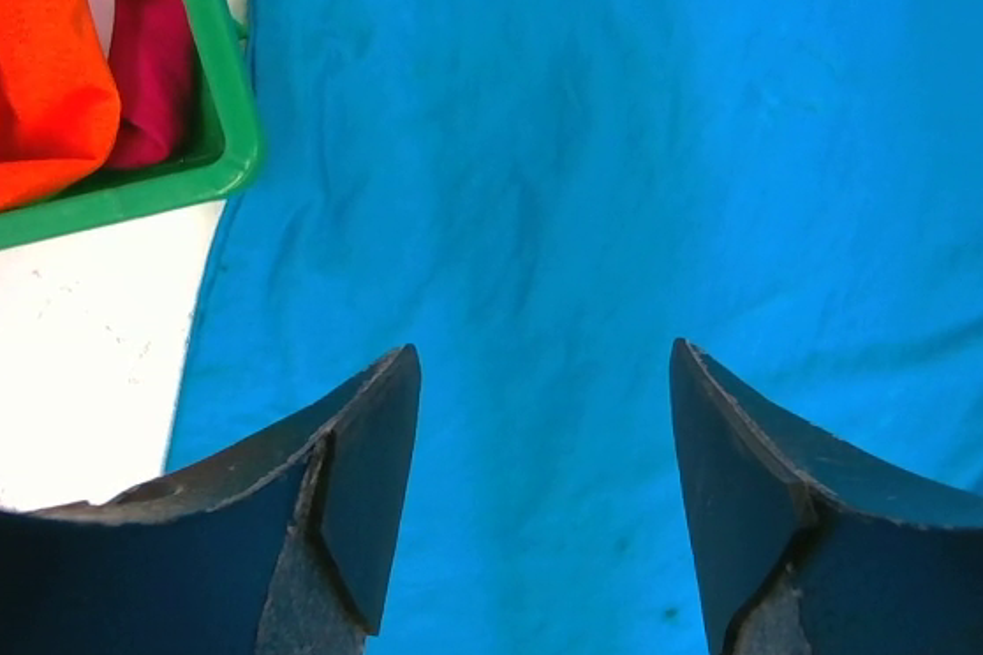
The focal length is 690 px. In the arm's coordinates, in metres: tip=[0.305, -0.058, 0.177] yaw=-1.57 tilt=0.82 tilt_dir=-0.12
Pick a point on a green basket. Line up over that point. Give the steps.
Green basket: at (224, 148)
Where the gripper would land: (499, 294)
Offset right in the picture ≈ -0.096 m
Offset up in the picture ≈ 0.057 m
Picture right, in the arm's axes = (cos(yaw), sin(yaw)) = (cos(-1.57), sin(-1.57)) = (0.001, -1.000)
Picture up, in the arm's axes = (-sin(yaw), cos(yaw)) = (1.000, 0.001)
Move = offset right × picture right + offset up × picture up = -0.096 × (0.001, -1.000) + 0.057 × (1.000, 0.001) = (0.057, 0.096) m
New position = tip + move = (0.305, -0.058) + (0.057, 0.096) = (0.362, 0.038) m
Distance to move = √(0.057² + 0.096²) = 0.112 m
Lined up already (within 0.02 m)? 0.112 ≥ 0.02, so no
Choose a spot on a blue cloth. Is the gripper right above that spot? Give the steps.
Blue cloth: at (603, 104)
Where the gripper would land: (499, 294)
Offset right in the picture ≈ 0.047 m
Offset up in the picture ≈ 0.085 m
Picture right, in the arm's axes = (cos(yaw), sin(yaw)) = (cos(-1.57), sin(-1.57)) = (0.001, -1.000)
Picture up, in the arm's axes = (-sin(yaw), cos(yaw)) = (1.000, 0.001)
Move = offset right × picture right + offset up × picture up = 0.047 × (0.001, -1.000) + 0.085 × (1.000, 0.001) = (0.085, -0.047) m
New position = tip + move = (0.305, -0.058) + (0.085, -0.047) = (0.390, -0.105) m
Distance to move = √(0.085² + (-0.047)²) = 0.097 m
Lined up (within 0.02 m)? 0.097 ≥ 0.02, so no
